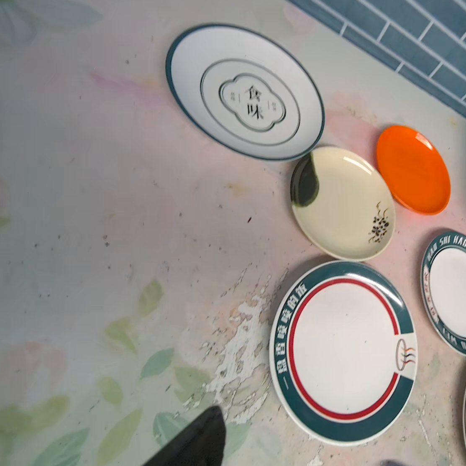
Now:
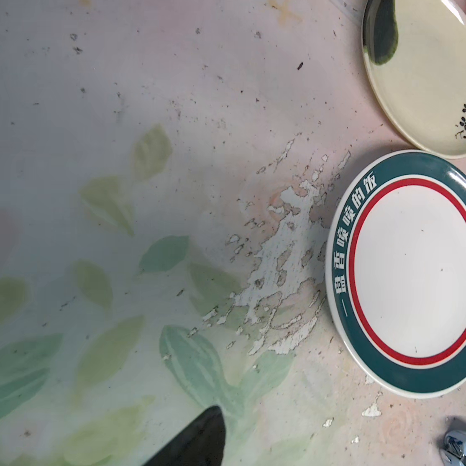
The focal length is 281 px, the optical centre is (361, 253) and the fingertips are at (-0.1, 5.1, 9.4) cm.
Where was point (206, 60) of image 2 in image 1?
[185, 231]
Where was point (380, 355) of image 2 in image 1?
[317, 416]
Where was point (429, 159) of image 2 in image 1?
[346, 264]
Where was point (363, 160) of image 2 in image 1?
[297, 273]
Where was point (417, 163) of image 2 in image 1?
[336, 269]
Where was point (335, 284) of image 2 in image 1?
[277, 366]
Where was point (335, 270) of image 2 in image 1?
[277, 356]
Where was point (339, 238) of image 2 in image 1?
[279, 332]
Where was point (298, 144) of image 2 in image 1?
[249, 271]
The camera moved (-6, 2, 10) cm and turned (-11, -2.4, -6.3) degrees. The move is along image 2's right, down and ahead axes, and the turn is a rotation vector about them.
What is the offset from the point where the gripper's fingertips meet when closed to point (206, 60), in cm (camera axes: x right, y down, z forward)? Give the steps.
Same point in image 1: (185, 231)
Lens distortion: small, but non-square pixels can throw off triangulation
Depth: about 17.5 cm
Right of the camera: about -9.7 cm
Down from the camera: about -11.3 cm
From the fingertips = (right, down, depth) - fingertips = (-9.7, -11.3, 17.5) - (-0.1, 5.1, 9.4) = (-9.6, -16.4, 8.1) cm
Between the fingers? no
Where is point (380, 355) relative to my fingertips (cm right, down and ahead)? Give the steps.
Same point in image 1: (317, 416)
Lens distortion: small
Corrected for the turn = (317, 416) rotated by (11, 2.4, 6.3) degrees = (319, 345)
Parallax in x = 319 - 380 = -61 px
Pixels from centre = 319 - 361 = -42 px
Depth = (focal length * move right - pixels from centre * move ahead) / parallax = (281 * (-6) - (-42) * 10) / (-61) = (-1686 - (-420)) / (-61) = -1266 / (-61) = 20.8 cm
Right of the camera: about 1.4 cm
Down from the camera: about 7.0 cm
From the fingertips = (right, down, depth) - fingertips = (1.4, 7.0, 20.8) - (-0.1, 5.1, 9.4) = (1.5, 1.9, 11.4) cm
Between the fingers? no
